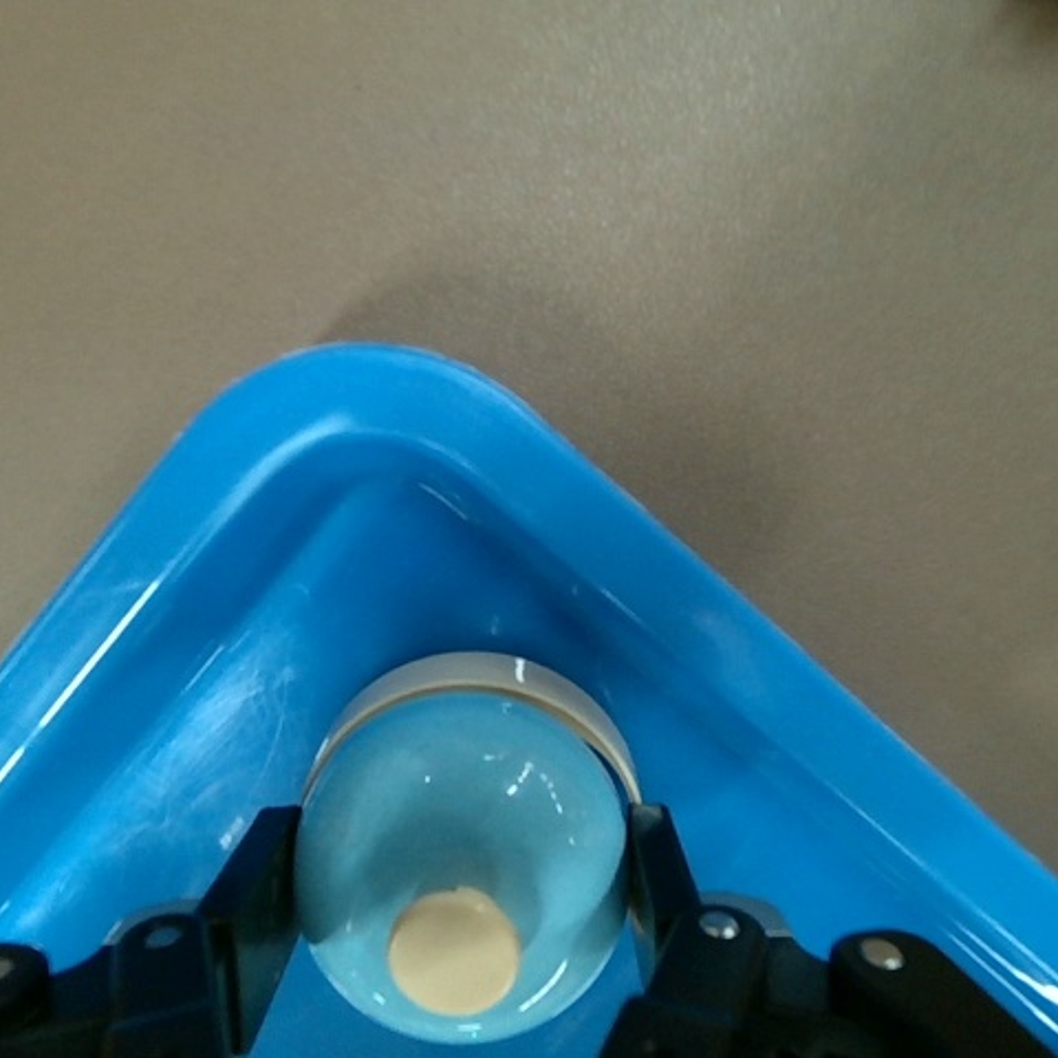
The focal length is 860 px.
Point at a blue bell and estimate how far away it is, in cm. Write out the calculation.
Location: (459, 871)
Endpoints: (296, 848), (624, 848)
Span in pixels = 624 - 296 = 328 px
Actual span ≈ 5.3 cm
Distance = focal length * actual span / span in pixels = 860 * 5.3 / 328 = 13.9 cm
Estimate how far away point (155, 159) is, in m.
0.15
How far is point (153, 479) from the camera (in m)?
0.13
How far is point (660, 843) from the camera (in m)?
0.14
